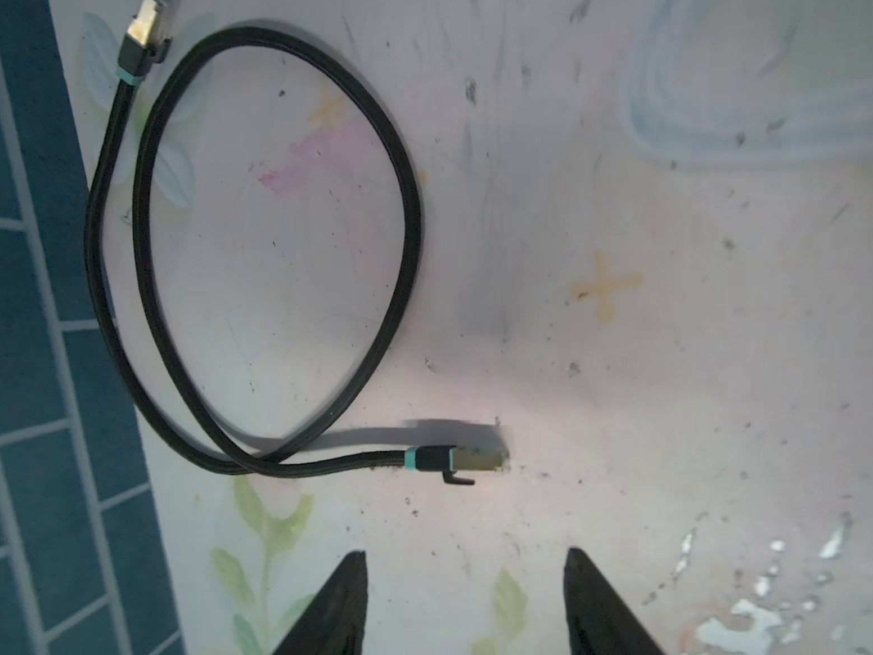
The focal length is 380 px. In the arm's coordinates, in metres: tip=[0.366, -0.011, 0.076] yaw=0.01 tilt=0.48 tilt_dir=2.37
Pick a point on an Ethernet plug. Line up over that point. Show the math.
Ethernet plug: pixel (471, 460)
Going straight down, the gripper lands at: (515, 453)
Offset right in the picture: about -0.017 m
Offset up in the picture: about -0.002 m
Picture right, in the arm's axes = (cos(yaw), sin(yaw)) = (cos(0.01), sin(0.01)) = (1.000, 0.010)
Picture up, in the arm's axes = (-sin(yaw), cos(yaw)) = (-0.010, 1.000)
Move = offset right * picture right + offset up * picture up = -0.017 * (1.000, 0.010) + (-0.002) * (-0.010, 1.000) = (-0.017, -0.002) m
Goal = tip + move = (0.366, -0.011) + (-0.017, -0.002) = (0.349, -0.013) m
Length of the move = sqrt((-0.017)^2 + (-0.002)^2) = 0.017 m
Lined up to begin with (within 0.02 m)? 0.017 < 0.02, so yes
